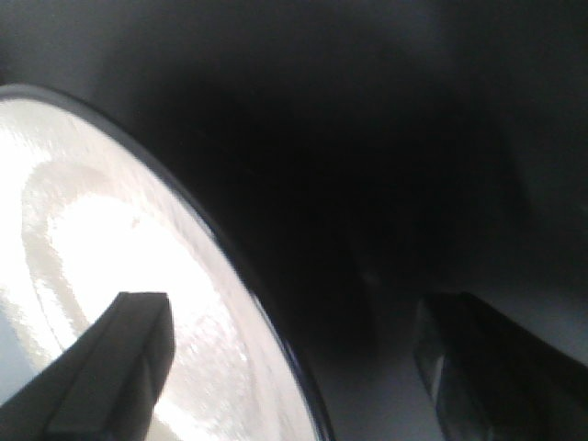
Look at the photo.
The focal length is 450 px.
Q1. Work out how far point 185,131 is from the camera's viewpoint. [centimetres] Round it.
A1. 19 centimetres

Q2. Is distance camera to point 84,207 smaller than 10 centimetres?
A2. no

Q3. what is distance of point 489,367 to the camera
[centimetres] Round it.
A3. 8 centimetres

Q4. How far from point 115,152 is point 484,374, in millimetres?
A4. 117 millimetres

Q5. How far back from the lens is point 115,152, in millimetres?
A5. 141 millimetres

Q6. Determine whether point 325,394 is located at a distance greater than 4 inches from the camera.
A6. yes

